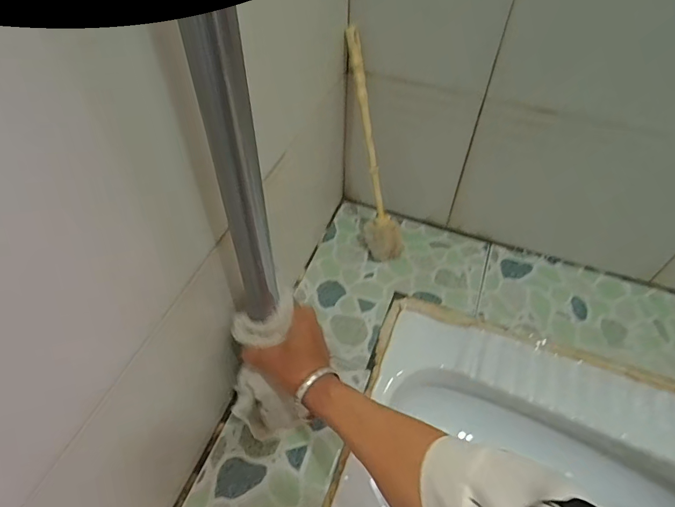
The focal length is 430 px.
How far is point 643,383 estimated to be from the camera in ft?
1.994

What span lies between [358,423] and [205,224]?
0.213 m

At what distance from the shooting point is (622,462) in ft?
1.943

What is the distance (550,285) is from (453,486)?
50.5cm

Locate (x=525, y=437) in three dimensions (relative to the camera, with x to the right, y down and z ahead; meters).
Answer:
(0.305, 0.298, 0.696)

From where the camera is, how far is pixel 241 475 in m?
0.499

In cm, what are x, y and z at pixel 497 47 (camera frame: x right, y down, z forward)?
(20.0, -25.8, 53.9)

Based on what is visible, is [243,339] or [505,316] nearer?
[243,339]

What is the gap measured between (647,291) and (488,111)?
1.295ft

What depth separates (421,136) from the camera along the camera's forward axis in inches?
27.51

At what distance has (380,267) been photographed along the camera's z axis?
709 mm

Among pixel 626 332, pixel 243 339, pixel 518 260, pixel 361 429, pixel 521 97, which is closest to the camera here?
pixel 361 429

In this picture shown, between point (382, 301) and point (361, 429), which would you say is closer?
point (361, 429)

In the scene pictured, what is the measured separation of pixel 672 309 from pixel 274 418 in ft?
2.054

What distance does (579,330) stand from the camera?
0.655 meters

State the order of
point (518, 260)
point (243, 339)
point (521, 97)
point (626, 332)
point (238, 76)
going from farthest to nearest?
point (518, 260), point (626, 332), point (521, 97), point (243, 339), point (238, 76)

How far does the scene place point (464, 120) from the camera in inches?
24.71

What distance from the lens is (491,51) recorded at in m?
0.548

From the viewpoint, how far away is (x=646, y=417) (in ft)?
1.884

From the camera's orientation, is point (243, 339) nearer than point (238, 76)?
No

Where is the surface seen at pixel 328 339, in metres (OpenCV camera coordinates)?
(-0.013, 0.126, 0.628)

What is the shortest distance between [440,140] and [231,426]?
512 mm

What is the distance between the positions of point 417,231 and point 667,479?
487 millimetres
